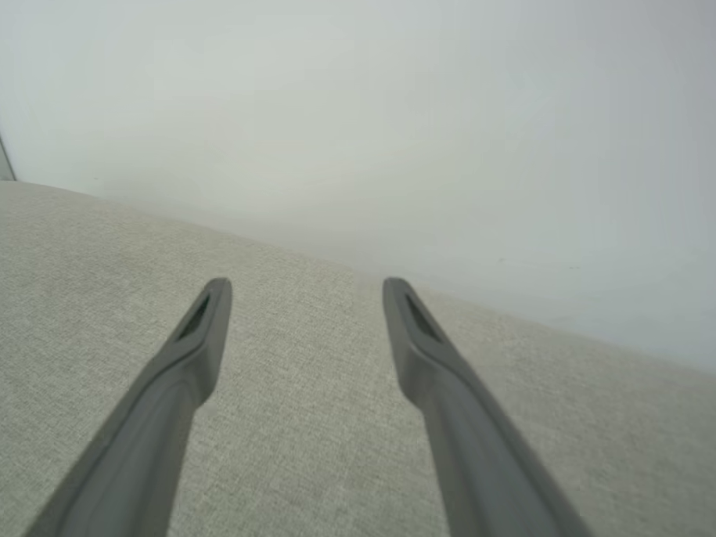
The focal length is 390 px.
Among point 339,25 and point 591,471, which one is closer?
point 591,471

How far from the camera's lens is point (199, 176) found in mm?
563

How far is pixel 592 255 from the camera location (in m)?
0.440

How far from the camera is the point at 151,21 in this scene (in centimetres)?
47.0

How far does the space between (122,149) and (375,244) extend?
45.8 cm

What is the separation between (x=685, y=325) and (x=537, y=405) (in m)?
0.323

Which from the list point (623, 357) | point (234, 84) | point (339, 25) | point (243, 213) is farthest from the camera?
point (243, 213)

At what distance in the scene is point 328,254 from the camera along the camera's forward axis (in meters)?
0.549

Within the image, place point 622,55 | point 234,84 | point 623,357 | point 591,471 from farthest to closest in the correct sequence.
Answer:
1. point 234,84
2. point 622,55
3. point 623,357
4. point 591,471

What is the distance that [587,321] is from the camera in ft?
1.558

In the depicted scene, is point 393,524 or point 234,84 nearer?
point 393,524

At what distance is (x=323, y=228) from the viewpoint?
53.3cm

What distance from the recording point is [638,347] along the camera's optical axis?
1.537ft

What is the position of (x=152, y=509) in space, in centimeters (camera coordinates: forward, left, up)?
(5.7, 3.3, -3.9)

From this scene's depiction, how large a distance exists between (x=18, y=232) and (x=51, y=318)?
17.0 centimetres

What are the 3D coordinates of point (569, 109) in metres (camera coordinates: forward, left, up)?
(0.384, -0.198, 0.150)

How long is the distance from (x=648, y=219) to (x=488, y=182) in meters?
0.153

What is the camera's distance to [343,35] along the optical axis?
1.347 ft

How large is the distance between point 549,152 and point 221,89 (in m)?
0.397

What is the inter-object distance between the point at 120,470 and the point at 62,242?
0.355 metres

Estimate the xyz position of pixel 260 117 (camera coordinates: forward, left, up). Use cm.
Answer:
(48.4, 12.6, 19.8)

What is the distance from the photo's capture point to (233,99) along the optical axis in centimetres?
48.6

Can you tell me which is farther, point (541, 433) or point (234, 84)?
point (234, 84)
